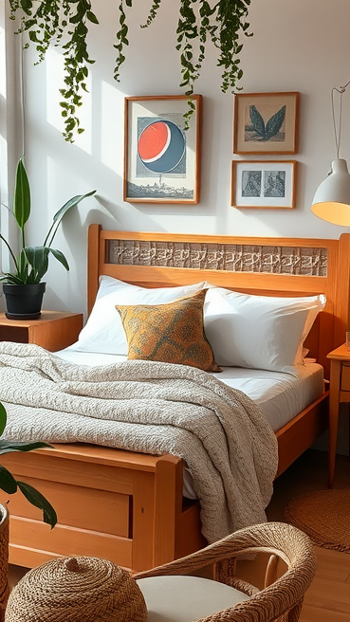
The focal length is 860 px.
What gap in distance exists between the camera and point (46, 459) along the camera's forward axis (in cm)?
303

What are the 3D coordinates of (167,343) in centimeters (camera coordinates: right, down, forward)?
(-4, 16, 409)

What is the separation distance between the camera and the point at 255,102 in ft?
15.3

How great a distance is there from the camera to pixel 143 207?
16.7 ft

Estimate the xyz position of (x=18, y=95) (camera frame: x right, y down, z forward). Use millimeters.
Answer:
(-982, -1355, 5379)

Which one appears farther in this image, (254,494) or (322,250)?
(322,250)

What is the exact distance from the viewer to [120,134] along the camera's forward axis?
5097mm

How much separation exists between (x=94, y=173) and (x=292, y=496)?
2.30 m

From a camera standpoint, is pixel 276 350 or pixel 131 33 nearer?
pixel 276 350

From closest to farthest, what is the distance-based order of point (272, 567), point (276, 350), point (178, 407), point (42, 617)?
point (42, 617)
point (272, 567)
point (178, 407)
point (276, 350)

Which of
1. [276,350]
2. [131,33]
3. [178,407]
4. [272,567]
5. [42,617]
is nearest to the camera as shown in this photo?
[42,617]

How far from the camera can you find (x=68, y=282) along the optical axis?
537 cm

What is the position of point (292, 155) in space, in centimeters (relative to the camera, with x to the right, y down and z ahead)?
(64, -84, 465)

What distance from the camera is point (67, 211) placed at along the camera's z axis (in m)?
5.30

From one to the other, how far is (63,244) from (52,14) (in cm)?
346

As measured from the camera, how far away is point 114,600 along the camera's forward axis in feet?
5.31

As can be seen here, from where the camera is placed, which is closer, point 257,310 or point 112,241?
point 257,310

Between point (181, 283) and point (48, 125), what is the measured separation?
1.34 meters

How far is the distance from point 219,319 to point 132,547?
1650mm

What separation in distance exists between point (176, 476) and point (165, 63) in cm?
289

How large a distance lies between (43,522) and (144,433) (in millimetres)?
485

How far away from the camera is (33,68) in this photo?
211 inches

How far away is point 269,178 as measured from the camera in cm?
471
